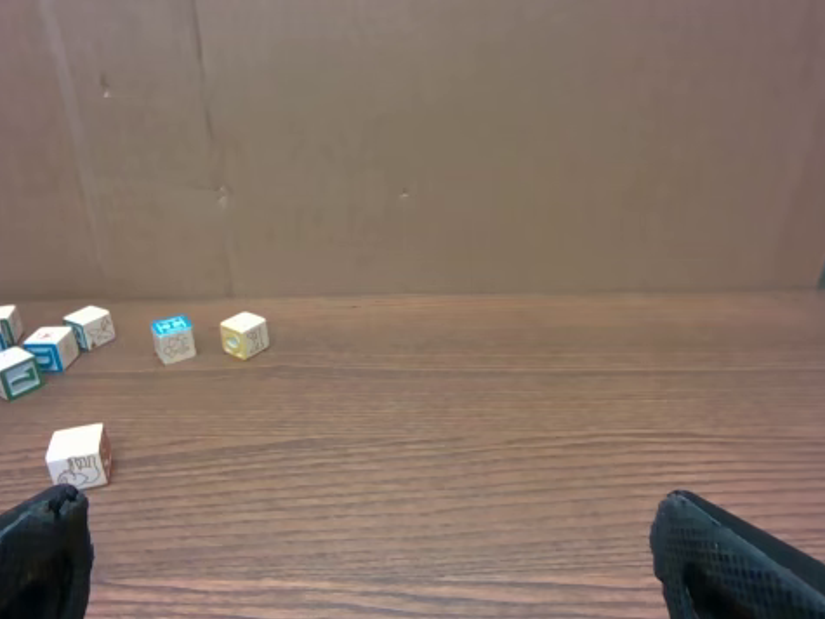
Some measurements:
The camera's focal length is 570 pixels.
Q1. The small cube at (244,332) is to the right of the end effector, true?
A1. no

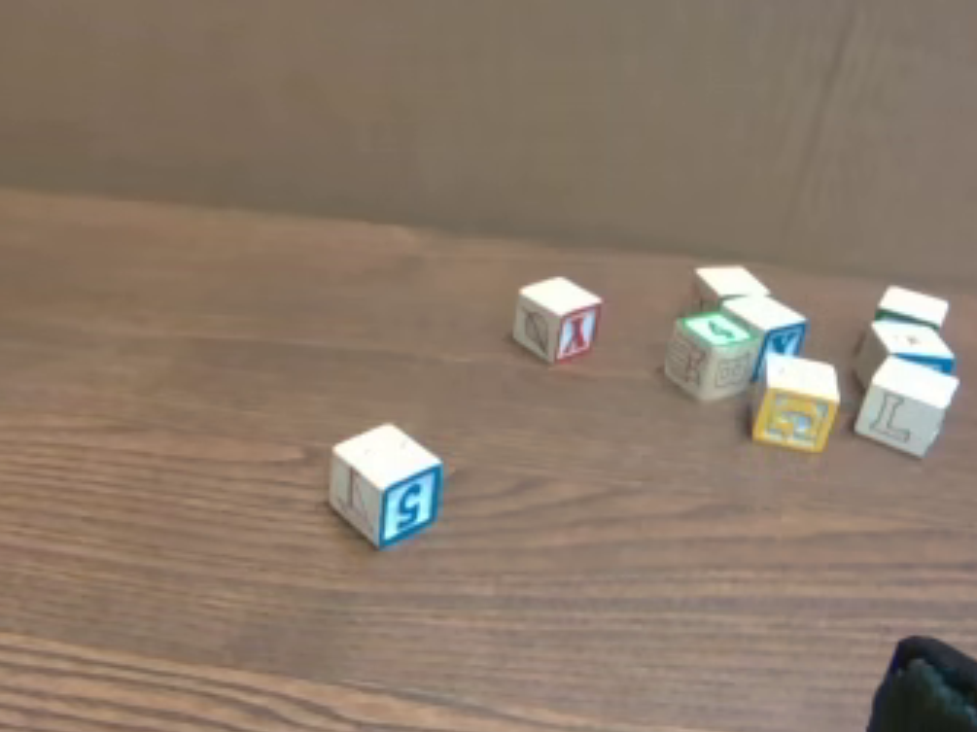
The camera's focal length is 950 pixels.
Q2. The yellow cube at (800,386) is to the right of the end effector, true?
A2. yes

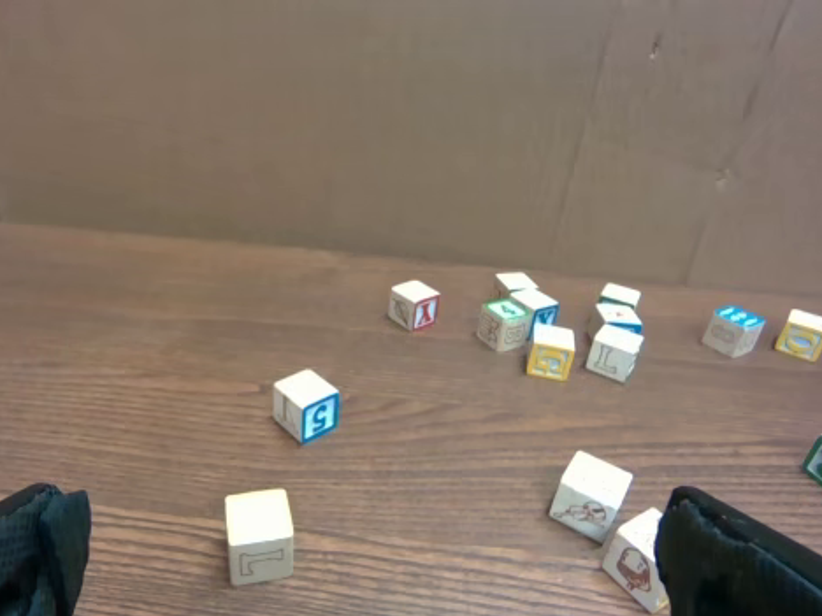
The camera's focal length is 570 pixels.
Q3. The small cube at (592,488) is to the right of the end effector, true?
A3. yes

